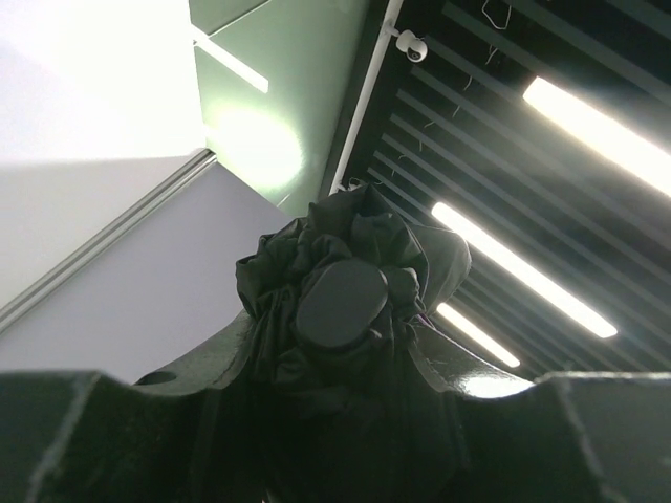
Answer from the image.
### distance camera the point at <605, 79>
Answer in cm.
150.8 cm

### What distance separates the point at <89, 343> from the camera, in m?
0.833 m

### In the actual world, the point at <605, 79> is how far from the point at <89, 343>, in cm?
184.7 cm

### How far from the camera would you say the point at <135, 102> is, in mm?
782 mm

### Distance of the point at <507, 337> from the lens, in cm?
322.8 cm

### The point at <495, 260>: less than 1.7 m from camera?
No

